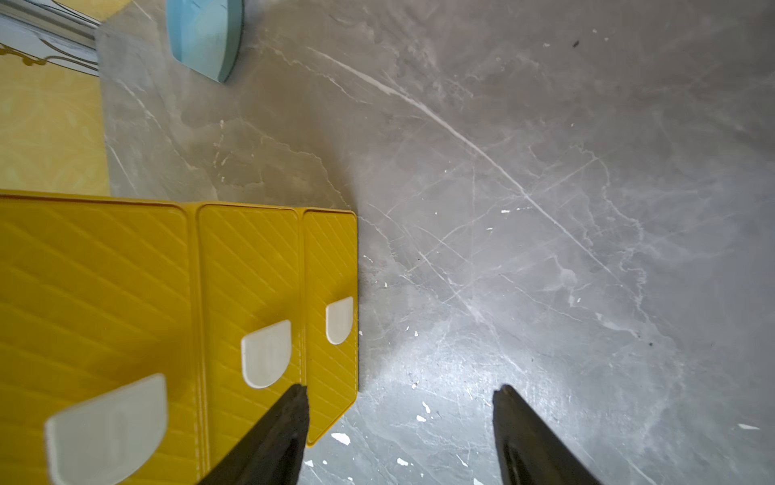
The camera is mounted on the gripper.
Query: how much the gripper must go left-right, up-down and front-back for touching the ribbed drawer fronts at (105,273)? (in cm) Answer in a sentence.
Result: In the end effector's own frame, reaching the ribbed drawer fronts at (105,273) takes a move of 12.8 centimeters to the left, 2.4 centimeters up and 3.7 centimeters forward.
